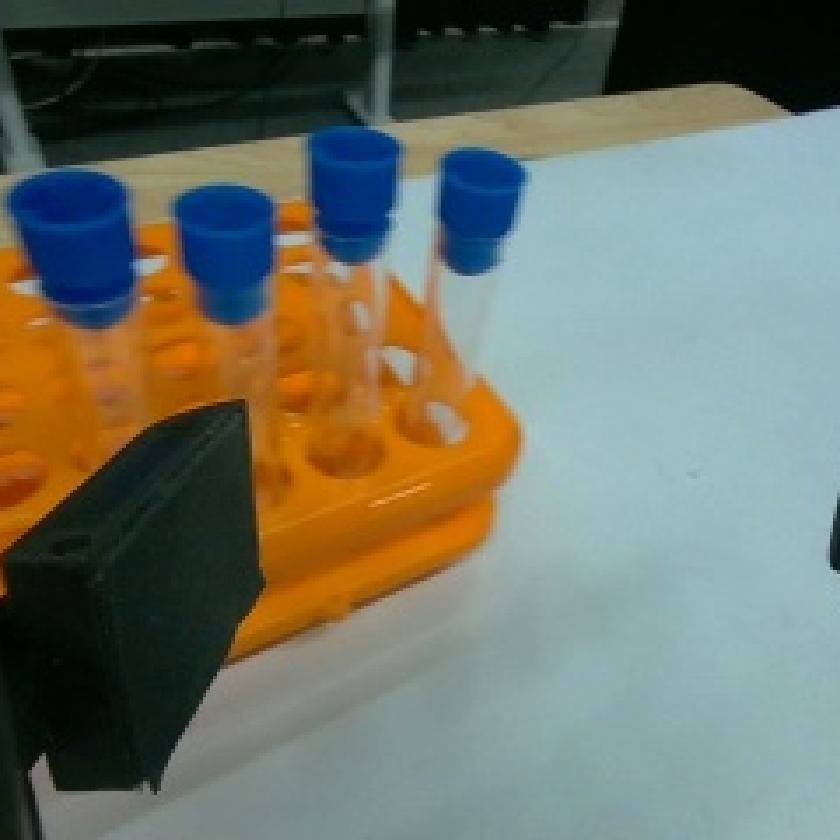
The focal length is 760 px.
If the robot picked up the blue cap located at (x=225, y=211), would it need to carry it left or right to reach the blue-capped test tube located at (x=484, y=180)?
right
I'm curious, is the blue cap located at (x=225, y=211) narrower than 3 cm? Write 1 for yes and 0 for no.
1
